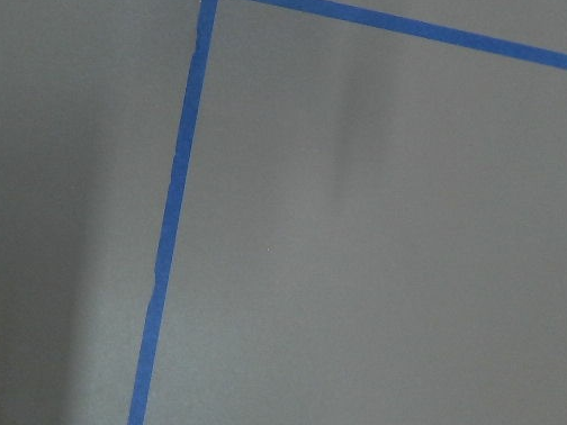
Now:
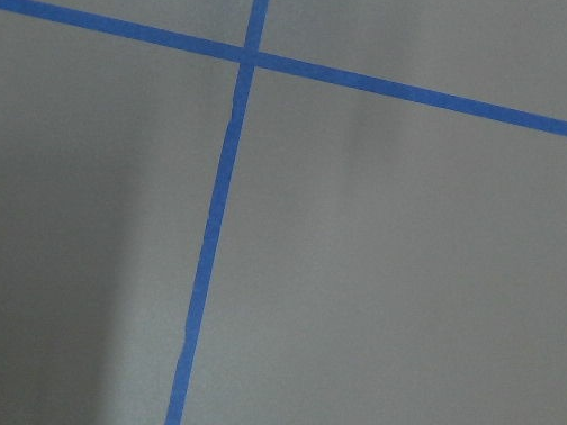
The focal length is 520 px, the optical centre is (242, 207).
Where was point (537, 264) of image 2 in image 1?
[516, 198]
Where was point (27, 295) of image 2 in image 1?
out of view
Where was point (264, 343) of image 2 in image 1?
[238, 285]
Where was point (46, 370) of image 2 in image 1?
[9, 319]
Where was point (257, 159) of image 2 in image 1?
[224, 92]
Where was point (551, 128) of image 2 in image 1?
[530, 56]
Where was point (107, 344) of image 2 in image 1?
[73, 290]
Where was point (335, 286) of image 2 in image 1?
[310, 224]
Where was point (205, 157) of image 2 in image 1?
[169, 92]
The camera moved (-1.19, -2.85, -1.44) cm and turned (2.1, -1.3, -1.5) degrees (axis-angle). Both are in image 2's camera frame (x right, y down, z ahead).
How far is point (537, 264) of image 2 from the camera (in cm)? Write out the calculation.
In image 1: (516, 198)
Lens distortion: small
Without the rotation = (516, 198) rotated by (-2.1, 1.3, 1.5) degrees = (531, 224)
Parallax in y = 224 - 264 = -40 px
Pixels from centre = 224 - 207 = 17 px
Depth = (focal length * move down - pixels from centre * move ahead) / parallax = (520 * (-2.85) - 17 * (-1.44)) / (-40) = (-1482 - (-24.48)) / (-40) = -1457.52 / (-40) = 36.4 cm
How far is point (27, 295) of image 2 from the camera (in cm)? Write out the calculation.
In image 1: out of view, so can't triangulate
Depth ~ 33.5 cm
